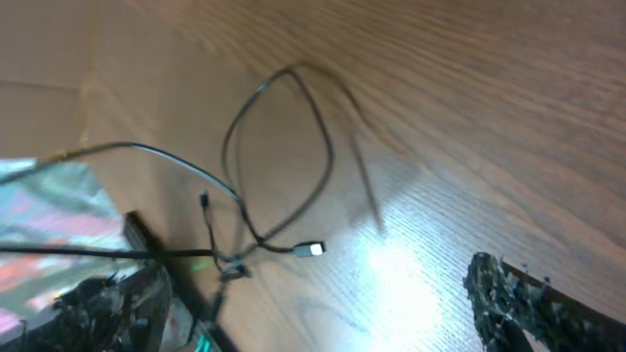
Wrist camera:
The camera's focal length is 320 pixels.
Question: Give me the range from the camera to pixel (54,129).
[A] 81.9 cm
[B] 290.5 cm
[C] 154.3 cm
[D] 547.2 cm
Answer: A

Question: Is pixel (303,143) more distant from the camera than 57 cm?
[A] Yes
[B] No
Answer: B

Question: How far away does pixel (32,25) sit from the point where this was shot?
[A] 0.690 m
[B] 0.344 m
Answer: A

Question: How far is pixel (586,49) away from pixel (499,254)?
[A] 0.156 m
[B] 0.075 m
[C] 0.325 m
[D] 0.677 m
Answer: A

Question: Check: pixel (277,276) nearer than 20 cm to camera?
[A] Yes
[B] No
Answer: B

